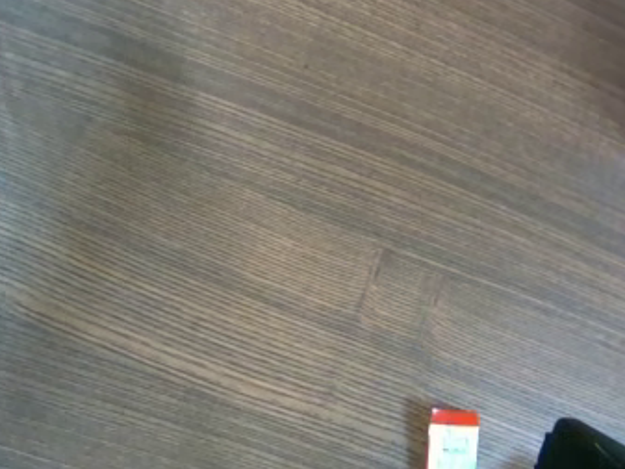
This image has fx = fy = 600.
> the surface at [84, 84] vs the surface at [481, 149], which is further away
A: the surface at [481, 149]
B: the surface at [84, 84]
A: the surface at [481, 149]
> Give the depth of the surface at [473, 393] relative to the camera.
A: 0.074 meters
B: 0.327 meters
C: 0.156 meters
B: 0.327 meters
> what's the gap in depth from the surface at [292, 349] to the surface at [548, 65]
A: 0.139 meters
B: 0.067 meters
B: 0.067 meters
